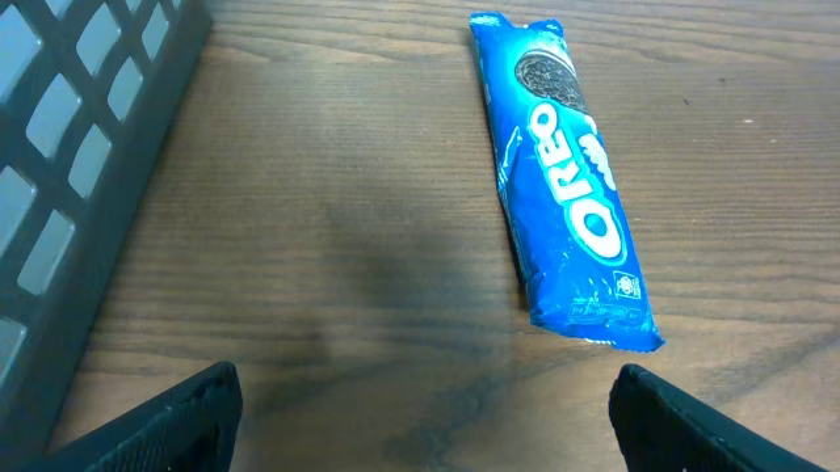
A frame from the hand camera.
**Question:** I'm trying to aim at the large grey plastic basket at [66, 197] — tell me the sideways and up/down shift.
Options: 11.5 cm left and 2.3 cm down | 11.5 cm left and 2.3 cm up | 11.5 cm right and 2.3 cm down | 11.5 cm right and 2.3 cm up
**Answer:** 11.5 cm left and 2.3 cm up

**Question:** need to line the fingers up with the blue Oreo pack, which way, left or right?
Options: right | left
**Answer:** right

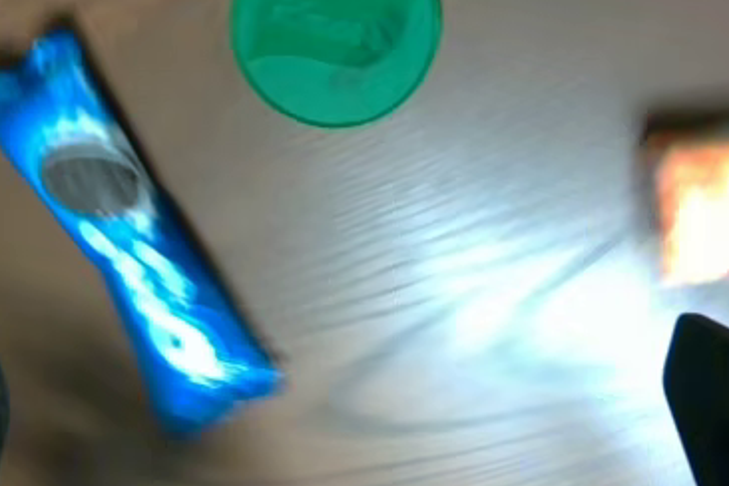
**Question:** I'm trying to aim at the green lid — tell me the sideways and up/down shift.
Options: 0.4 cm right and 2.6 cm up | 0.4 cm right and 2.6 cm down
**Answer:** 0.4 cm right and 2.6 cm up

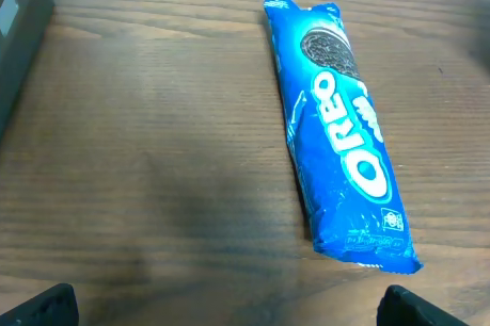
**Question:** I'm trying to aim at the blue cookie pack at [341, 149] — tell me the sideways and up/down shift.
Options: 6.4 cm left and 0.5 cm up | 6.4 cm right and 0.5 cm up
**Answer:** 6.4 cm right and 0.5 cm up

